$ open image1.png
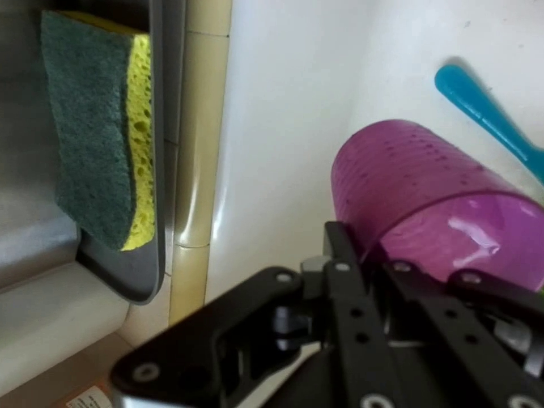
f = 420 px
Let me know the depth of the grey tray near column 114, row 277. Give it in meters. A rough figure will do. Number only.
0.28
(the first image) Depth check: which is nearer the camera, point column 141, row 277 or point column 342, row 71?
point column 141, row 277
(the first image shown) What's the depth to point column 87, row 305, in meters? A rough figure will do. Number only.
0.35
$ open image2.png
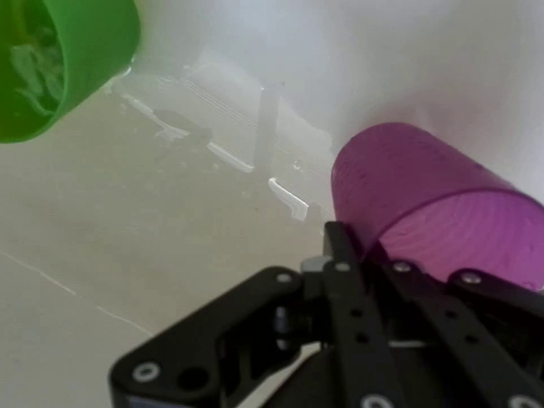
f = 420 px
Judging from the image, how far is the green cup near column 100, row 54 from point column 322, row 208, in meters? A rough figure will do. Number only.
0.15
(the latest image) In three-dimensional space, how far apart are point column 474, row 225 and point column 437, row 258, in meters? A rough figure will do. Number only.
0.02
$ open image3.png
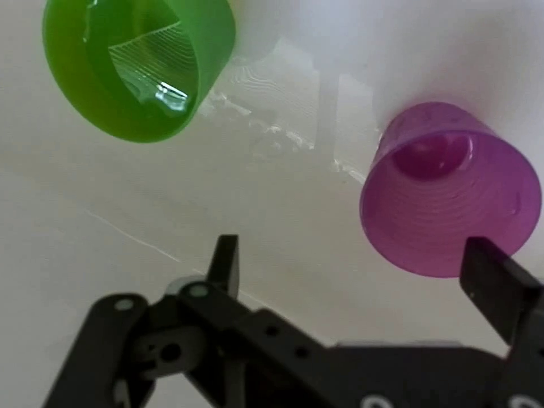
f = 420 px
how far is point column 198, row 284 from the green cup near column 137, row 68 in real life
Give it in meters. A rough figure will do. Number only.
0.17
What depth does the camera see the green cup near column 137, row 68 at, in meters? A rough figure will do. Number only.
0.24
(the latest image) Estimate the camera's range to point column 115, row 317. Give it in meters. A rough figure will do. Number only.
0.10
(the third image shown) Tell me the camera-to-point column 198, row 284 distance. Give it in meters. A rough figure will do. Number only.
0.12
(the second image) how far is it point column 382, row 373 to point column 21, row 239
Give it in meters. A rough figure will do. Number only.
0.30
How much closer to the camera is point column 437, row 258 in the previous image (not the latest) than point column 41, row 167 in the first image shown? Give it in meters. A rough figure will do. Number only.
0.08
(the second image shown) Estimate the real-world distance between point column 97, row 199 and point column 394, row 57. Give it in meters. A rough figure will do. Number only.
0.20
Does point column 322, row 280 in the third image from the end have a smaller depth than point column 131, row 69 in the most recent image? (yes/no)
Yes.
